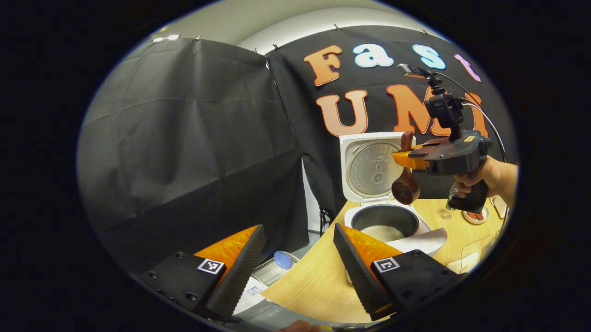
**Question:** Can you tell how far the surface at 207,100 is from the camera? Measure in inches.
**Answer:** 20.6 in or so.

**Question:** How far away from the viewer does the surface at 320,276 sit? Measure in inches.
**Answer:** About 11.5 in.

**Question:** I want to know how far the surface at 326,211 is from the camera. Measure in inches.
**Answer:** Roughly 45.2 in from the viewpoint.

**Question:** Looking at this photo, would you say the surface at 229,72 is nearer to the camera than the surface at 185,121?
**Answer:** No

